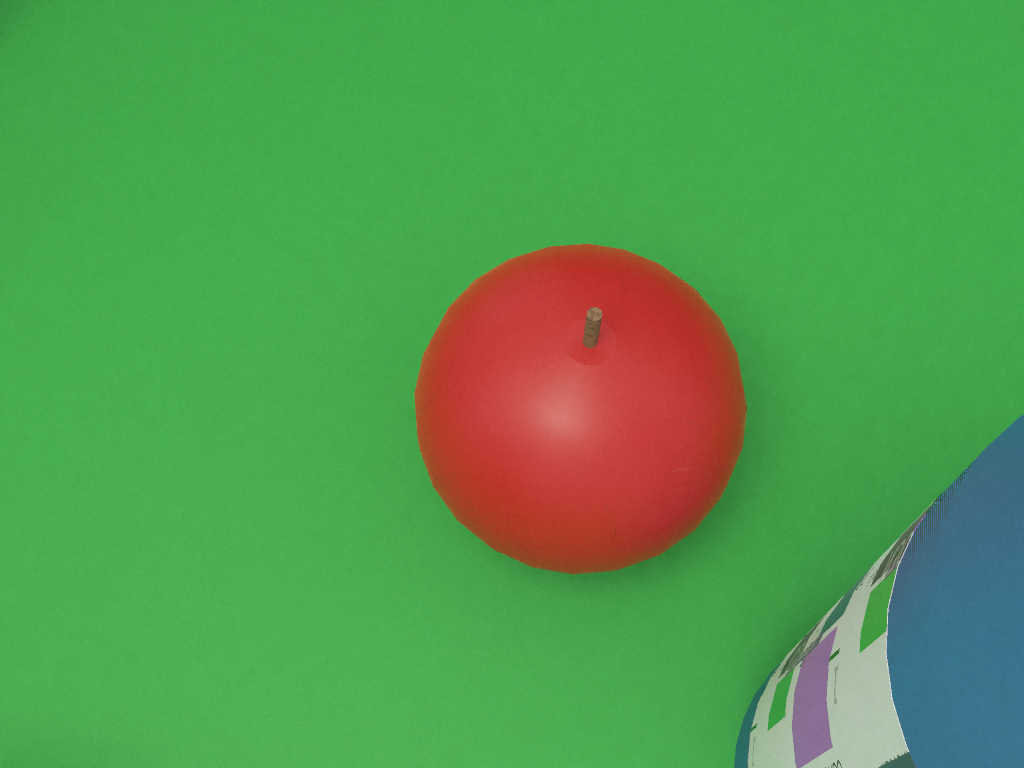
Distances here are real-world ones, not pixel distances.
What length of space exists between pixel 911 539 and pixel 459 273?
15.1 cm

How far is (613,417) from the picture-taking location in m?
0.213

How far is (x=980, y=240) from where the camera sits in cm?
29.2

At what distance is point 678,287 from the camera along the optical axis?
0.230 meters

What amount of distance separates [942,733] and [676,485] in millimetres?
89

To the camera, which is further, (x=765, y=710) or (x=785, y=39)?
(x=785, y=39)

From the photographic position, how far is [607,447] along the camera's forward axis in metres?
0.214

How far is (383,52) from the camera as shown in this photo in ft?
1.020

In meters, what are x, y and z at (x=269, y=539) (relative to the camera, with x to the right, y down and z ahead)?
(-0.049, 0.031, 0.261)

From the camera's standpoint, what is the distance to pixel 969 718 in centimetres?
12.8

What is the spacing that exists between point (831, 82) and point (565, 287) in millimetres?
123

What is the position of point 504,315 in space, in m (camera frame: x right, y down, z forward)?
(-0.001, -0.012, 0.222)

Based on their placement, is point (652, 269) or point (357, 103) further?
point (357, 103)

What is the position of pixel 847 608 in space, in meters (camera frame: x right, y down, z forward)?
(0.046, 0.031, 0.179)

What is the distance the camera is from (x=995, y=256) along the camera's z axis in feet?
0.953

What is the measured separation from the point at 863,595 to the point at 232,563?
135mm

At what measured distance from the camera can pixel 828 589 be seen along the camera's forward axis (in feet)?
0.848

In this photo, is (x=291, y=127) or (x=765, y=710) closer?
(x=765, y=710)

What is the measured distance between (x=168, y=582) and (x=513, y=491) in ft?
0.267

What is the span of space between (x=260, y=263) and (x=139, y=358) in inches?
1.32

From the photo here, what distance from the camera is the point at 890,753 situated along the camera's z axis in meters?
0.151
